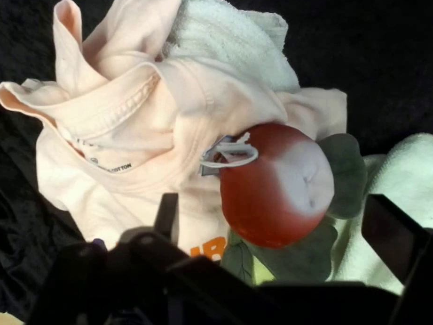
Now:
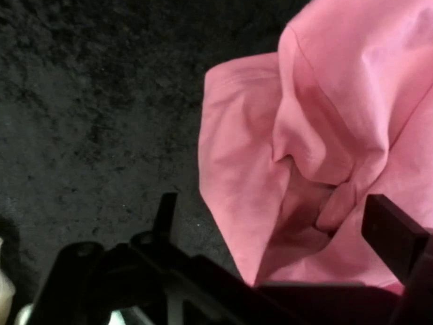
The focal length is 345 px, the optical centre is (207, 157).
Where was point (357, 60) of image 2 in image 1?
out of view
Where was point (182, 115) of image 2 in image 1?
out of view
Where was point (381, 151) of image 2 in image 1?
out of view
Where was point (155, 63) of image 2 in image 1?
out of view
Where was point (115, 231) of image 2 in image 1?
out of view
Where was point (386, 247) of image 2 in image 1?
on the gripper
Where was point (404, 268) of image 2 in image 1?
on the gripper
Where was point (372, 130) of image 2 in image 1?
out of view
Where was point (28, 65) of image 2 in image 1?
out of view
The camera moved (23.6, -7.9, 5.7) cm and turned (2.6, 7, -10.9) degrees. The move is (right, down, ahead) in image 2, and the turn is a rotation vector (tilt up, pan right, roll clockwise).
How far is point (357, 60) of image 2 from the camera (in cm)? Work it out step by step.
Same point in image 1: out of view, so can't triangulate
Depth by eye ~ 17.7 cm
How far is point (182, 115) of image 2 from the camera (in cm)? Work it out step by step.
Same point in image 1: out of view, so can't triangulate
Depth by eye ~ 22.8 cm
